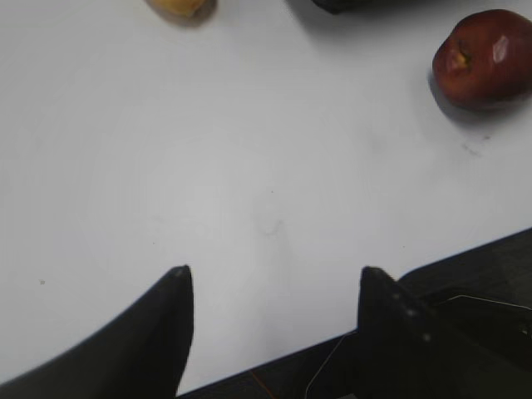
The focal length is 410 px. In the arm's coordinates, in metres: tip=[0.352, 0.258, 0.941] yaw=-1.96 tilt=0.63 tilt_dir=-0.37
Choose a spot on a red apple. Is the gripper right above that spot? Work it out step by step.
Red apple: pixel (485, 56)
Spot straight below the gripper: (273, 294)
Error right in the image ≈ 0.142 m
Error up in the image ≈ 0.157 m
Image right, in the arm's axes = (cos(yaw), sin(yaw)) = (cos(-1.96), sin(-1.96)) = (-0.379, -0.925)
Image up, in the arm's axes = (-sin(yaw), cos(yaw)) = (0.925, -0.379)
Move = error right × image right + error up × image up = 0.142 × (-0.379, -0.925) + 0.157 × (0.925, -0.379) = (0.091, -0.191) m
New position = tip + move = (0.352, 0.258) + (0.091, -0.191) = (0.443, 0.067) m
Length of the move = √(0.091² + (-0.191)²) = 0.212 m
Lined up (within 0.02 m)? 0.212 ≥ 0.02, so no
